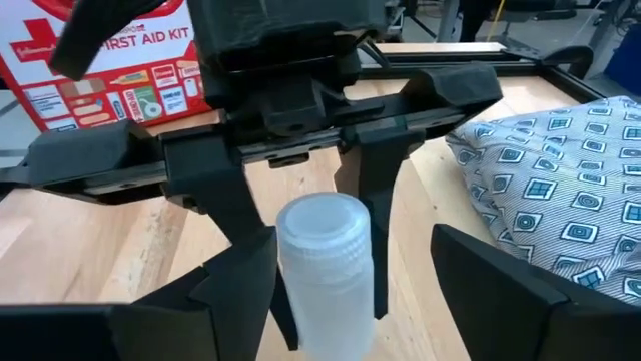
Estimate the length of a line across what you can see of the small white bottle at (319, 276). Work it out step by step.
Real size ≈ 3.2 cm
Opposite edges: (282, 278), (372, 275)
Size in the image = √((372 - 282)² + (278 - 275)²) = 90 px
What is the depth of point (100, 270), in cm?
25.7
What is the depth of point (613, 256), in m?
0.213
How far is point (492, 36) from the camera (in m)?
2.995
